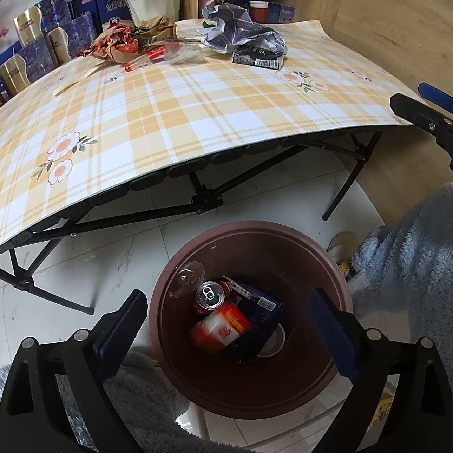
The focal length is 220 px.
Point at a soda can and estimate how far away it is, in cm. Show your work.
Position in the image: (211, 295)
Endpoints: (194, 307), (226, 283)
Span in the image = sqrt((226 - 194)**2 + (307 - 283)**2) = 40 px
Physical span ~ 7.3 cm
Depth = focal length * physical span / span in the image = 220 * 7.3 / 40 = 40.1 cm
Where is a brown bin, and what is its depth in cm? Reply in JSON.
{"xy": [271, 257], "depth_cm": 34.7}
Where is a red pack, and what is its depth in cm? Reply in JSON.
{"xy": [227, 323], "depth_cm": 35.0}
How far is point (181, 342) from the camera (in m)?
0.29
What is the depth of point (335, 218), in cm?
70.1
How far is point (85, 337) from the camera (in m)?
0.06
